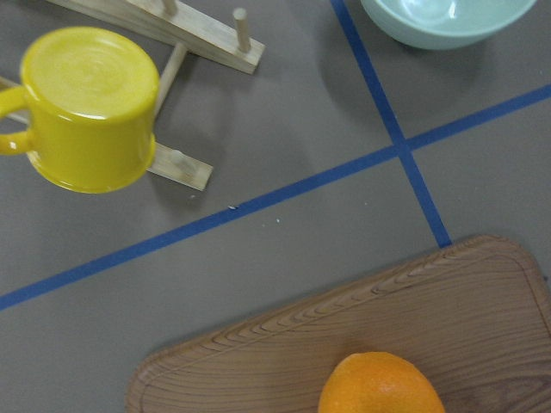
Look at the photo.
> Next, the distance between point column 499, row 211 and point column 71, row 58.
(1) 14cm
(2) 30cm
(2) 30cm
> Find the distance between point column 207, row 206 and point column 362, row 79.
(1) 9cm
(2) 16cm
(3) 5cm
(2) 16cm
> Tell me how far into the scene point column 362, row 79 sits, measured from the camera.
(1) 31cm
(2) 12cm
(3) 50cm
(4) 20cm
(1) 31cm
> Estimate the true distance between point column 513, row 224 and point column 341, row 100.
(1) 11cm
(2) 16cm
(3) 23cm
(2) 16cm
> Which one is closer to the lens, point column 499, row 211 or point column 71, row 58, in this image?
(1) point column 71, row 58
(2) point column 499, row 211
(1) point column 71, row 58
> distance camera point column 341, row 100
(1) 3cm
(2) 7cm
(3) 31cm
(4) 15cm
(3) 31cm
